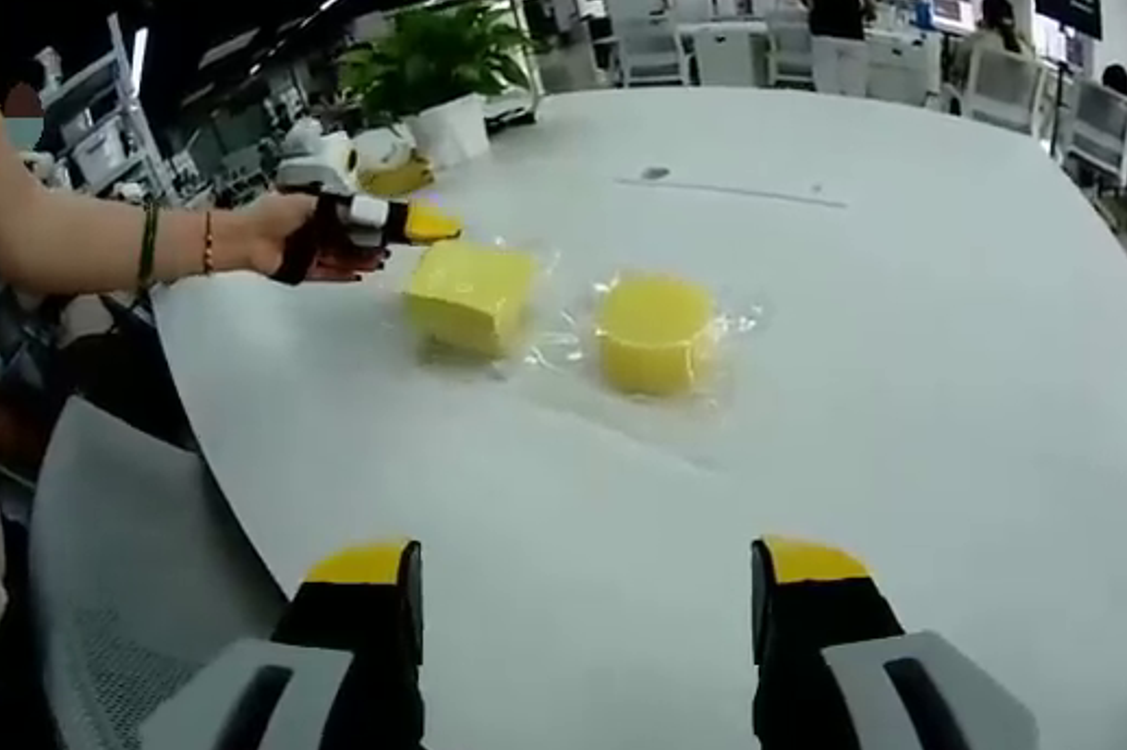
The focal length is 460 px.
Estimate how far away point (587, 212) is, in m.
0.525
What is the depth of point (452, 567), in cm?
22.8
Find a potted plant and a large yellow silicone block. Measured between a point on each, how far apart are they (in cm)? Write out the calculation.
Potted plant: pixel (423, 77), depth: about 65.4 cm
Large yellow silicone block: pixel (652, 319), depth: about 29.5 cm
Offset across the image: about 54.0 cm
Depth offset = 65.4 - 29.5 = 35.9 cm
Total distance = sqrt(offset across the image^2 + depth offset^2) = sqrt(54.0^2 + 35.9^2) = 64.8 cm
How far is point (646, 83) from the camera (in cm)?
299.7
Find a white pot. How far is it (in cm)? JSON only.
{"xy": [447, 131], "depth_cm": 76.0}
